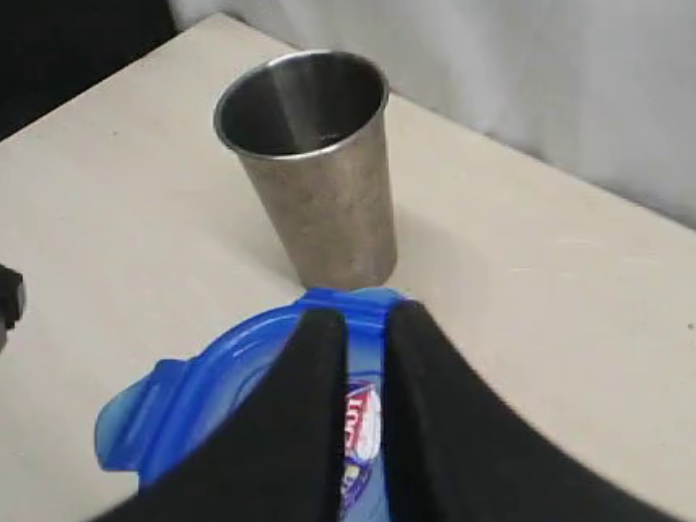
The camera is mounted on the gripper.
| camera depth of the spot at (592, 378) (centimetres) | 41 |
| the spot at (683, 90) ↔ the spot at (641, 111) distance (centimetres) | 3 |
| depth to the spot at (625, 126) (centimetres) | 45 |
